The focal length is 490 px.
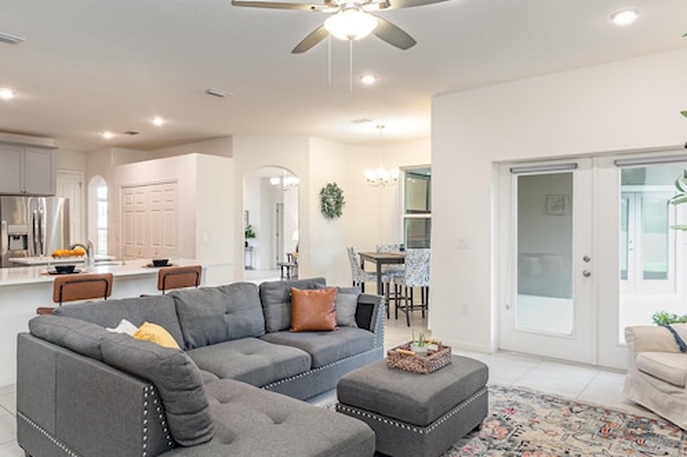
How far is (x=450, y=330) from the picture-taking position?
18.0 feet

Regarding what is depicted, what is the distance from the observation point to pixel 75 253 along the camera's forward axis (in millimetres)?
5941

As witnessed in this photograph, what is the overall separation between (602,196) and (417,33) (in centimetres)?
238

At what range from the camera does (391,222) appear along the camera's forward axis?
8.45m

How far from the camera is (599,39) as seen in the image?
3.98m

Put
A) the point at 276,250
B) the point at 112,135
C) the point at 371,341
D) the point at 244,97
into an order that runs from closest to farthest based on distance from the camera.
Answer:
1. the point at 371,341
2. the point at 244,97
3. the point at 112,135
4. the point at 276,250

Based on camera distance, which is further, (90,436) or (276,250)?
(276,250)

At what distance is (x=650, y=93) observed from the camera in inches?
171

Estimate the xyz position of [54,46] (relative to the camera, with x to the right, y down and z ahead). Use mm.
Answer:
(-2335, -1466, 3973)

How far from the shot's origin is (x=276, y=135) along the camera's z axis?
7842mm

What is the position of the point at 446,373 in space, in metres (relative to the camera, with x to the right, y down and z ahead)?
(0.63, 0.89, 3.02)

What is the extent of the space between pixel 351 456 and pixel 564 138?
384 cm

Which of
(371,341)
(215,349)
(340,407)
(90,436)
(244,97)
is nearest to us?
(90,436)

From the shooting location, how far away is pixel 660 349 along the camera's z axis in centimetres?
368

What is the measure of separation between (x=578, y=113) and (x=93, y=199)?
835cm

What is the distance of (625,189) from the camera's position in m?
4.66

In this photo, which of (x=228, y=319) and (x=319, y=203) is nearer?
(x=228, y=319)

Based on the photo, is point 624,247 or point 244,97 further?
point 244,97

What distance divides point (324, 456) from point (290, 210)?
1171 centimetres

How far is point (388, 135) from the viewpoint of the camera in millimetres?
7887

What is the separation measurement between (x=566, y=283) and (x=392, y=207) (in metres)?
3.83

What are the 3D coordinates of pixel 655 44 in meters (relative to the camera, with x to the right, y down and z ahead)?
(2.50, -1.47, 4.12)

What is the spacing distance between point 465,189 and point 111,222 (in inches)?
260
